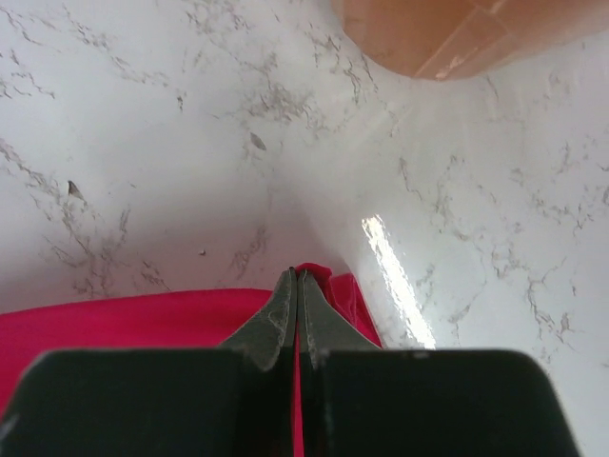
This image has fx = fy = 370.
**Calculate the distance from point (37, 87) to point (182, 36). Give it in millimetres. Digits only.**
102

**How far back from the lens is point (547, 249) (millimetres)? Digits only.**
232

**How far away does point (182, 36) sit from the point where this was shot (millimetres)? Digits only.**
231

